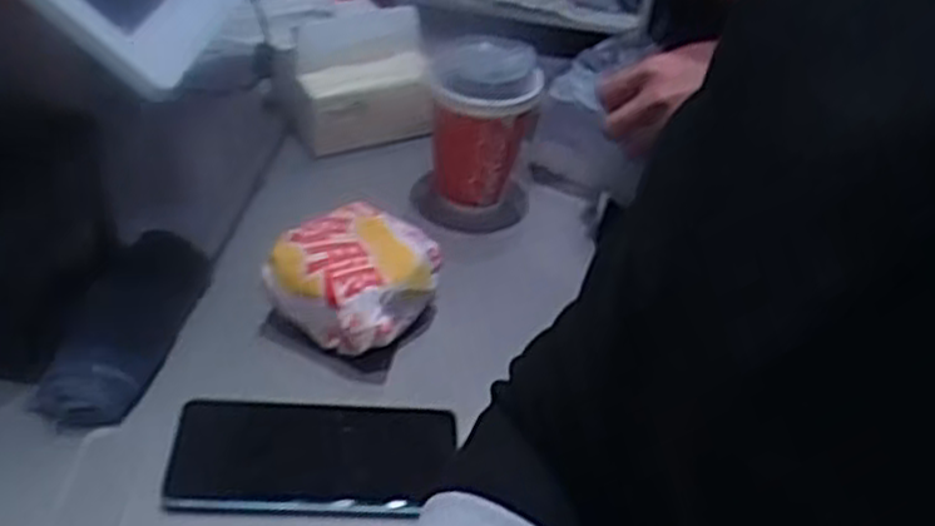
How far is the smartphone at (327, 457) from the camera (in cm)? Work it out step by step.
Edges: (170, 453), (446, 465)
True span parallel to the image plane ≈ 15.7 cm
Apparent span = sqrt((446 - 170)^2 + (465 - 453)^2) = 276 px
Focal length ≈ 960 px
Depth = focal length * true span / apparent span = 960 * 15.7 / 276 = 54.6 cm
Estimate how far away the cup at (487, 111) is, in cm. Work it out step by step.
Edges: (486, 35), (486, 208)
True span parallel to the image plane ≈ 13.4 cm
Apparent span = 208 - 35 = 173 px
Depth = focal length * true span / apparent span = 960 * 13.4 / 173 = 74.4 cm
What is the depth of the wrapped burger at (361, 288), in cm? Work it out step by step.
Edges: (283, 232), (404, 332)
True span parallel to the image plane ≈ 10.3 cm
Apparent span = sqrt((404 - 283)^2 + (332 - 232)^2) = 157 px
Depth = focal length * true span / apparent span = 960 * 10.3 / 157 = 63.0 cm
